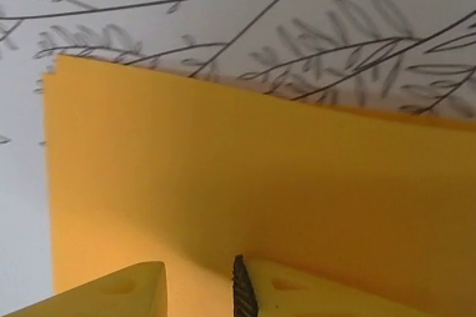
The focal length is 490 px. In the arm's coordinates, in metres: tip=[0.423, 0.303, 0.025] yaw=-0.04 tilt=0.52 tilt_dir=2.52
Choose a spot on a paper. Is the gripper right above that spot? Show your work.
Paper: at (191, 174)
Spot straight below the gripper: (220, 261)
Error right in the picture: about -0.006 m
Error up in the picture: about 0.018 m
Picture right, in the arm's axes = (cos(yaw), sin(yaw)) = (cos(-0.04), sin(-0.04)) = (0.999, -0.040)
Picture up, in the arm's axes = (-sin(yaw), cos(yaw)) = (0.040, 0.999)
Move = error right * picture right + error up * picture up = -0.006 * (0.999, -0.040) + 0.018 * (0.040, 0.999) = (-0.005, 0.018) m
Goal = tip + move = (0.423, 0.303) + (-0.005, 0.018) = (0.418, 0.321) m
Distance to move = sqrt((-0.005)^2 + 0.018^2) = 0.019 m
Lined up (within 0.02 m)? 0.019 < 0.02, so yes
